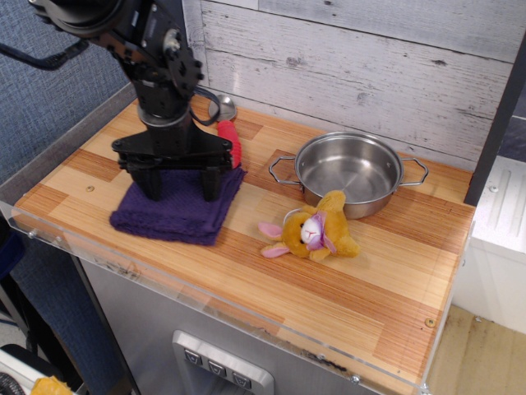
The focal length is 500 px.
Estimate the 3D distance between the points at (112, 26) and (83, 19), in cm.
2.6
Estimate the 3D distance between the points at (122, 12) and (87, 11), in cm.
3.8
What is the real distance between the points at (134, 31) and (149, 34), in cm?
1.2
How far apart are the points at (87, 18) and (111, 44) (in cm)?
4.7
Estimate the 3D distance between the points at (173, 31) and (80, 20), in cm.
8.7
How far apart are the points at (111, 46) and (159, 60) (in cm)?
3.4
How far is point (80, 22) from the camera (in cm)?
25.9
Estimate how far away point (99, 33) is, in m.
0.28
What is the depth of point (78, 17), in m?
0.25
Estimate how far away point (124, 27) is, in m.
0.29
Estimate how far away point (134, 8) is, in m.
0.30
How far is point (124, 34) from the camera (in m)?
0.29
